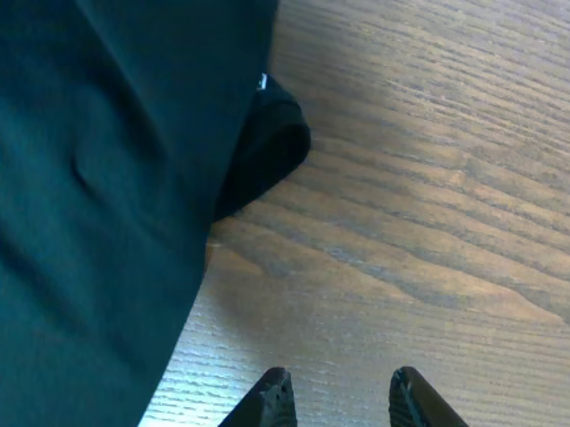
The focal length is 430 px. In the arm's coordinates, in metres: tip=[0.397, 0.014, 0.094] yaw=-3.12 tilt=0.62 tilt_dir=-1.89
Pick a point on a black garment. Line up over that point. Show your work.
Black garment: at (92, 104)
Where the gripper would land: (287, 339)
Error right in the picture ≈ -0.078 m
Error up in the picture ≈ 0.090 m
Picture right, in the arm's axes = (cos(yaw), sin(yaw)) = (cos(-3.12), sin(-3.12)) = (-1.000, -0.022)
Picture up, in the arm's axes = (-sin(yaw), cos(yaw)) = (0.022, -1.000)
Move = error right × picture right + error up × picture up = -0.078 × (-1.000, -0.022) + 0.090 × (0.022, -1.000) = (0.080, -0.088) m
Target = tip + move = (0.397, 0.014) + (0.080, -0.088) = (0.477, -0.074) m
Distance to move = √(0.080² + (-0.088)²) = 0.119 m
Lined up before moving (within 0.02 m)? 0.119 ≥ 0.02, so no
